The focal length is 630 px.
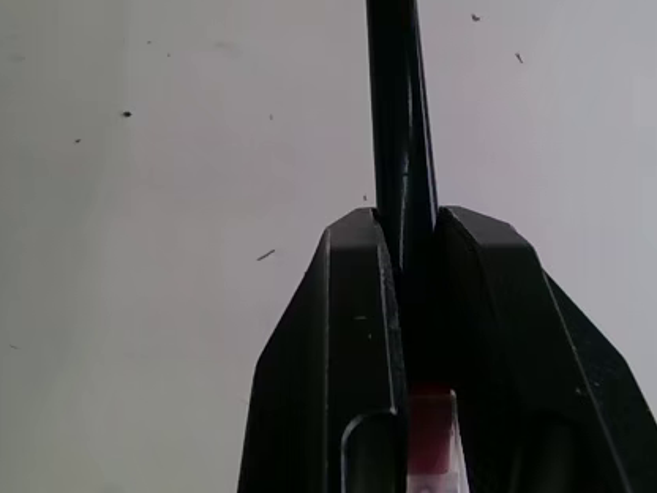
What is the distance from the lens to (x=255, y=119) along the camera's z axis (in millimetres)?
177

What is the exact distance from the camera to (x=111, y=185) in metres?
0.156

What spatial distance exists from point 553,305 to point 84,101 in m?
0.133

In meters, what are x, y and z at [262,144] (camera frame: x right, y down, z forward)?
(-0.019, -0.029, 0.176)

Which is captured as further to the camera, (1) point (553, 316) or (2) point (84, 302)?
(2) point (84, 302)

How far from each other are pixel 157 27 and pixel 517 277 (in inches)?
5.47

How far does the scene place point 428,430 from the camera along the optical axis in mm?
83

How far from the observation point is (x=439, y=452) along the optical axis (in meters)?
0.084

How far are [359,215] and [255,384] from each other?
35mm

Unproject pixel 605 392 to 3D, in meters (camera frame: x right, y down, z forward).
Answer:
(0.027, 0.014, 0.062)

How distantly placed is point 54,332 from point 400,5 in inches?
4.09

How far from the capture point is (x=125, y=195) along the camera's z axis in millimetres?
157

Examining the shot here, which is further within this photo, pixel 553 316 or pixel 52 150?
pixel 52 150

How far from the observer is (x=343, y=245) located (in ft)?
0.260

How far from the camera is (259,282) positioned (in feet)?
0.542

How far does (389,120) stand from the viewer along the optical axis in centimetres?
9.4

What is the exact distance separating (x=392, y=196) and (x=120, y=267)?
0.284ft

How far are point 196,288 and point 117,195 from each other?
0.031 meters

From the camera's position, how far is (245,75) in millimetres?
179

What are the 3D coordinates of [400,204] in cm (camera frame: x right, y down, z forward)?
(1.0, -0.6, 8.9)

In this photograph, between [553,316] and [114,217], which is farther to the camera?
[114,217]
